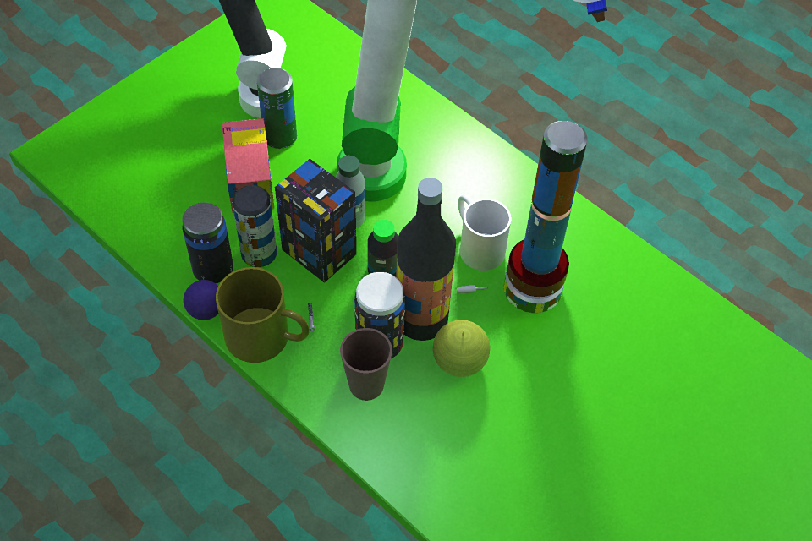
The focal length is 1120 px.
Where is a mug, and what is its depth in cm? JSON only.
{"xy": [252, 304], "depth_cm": 159.2}
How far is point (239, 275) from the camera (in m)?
1.52
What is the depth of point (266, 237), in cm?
159.0
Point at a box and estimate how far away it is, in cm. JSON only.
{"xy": [316, 220], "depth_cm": 151.2}
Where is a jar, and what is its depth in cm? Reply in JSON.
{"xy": [207, 242], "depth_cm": 153.7}
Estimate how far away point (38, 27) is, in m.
2.94
